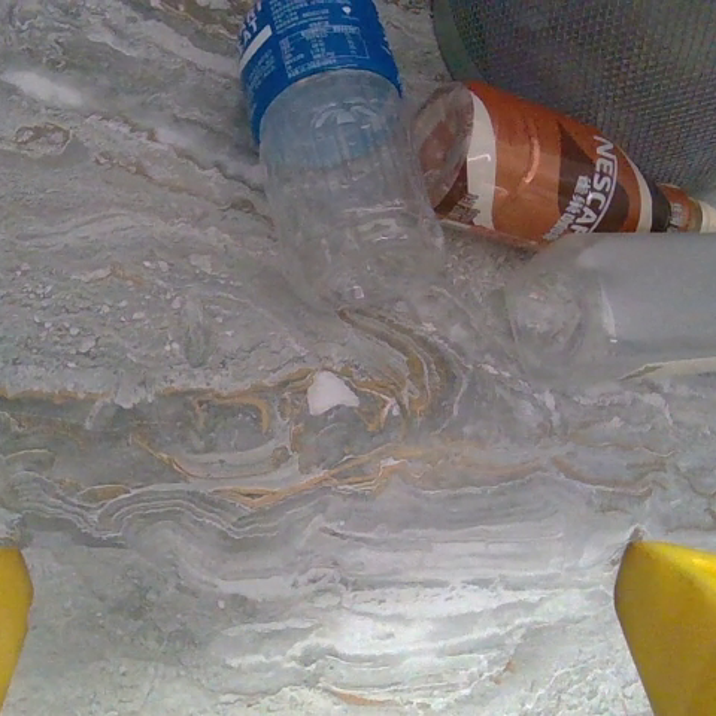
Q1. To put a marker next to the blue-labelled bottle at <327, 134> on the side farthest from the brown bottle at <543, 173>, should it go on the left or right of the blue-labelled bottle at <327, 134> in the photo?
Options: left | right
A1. left

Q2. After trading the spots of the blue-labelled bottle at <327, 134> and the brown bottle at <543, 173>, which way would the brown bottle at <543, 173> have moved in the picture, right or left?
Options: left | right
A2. left

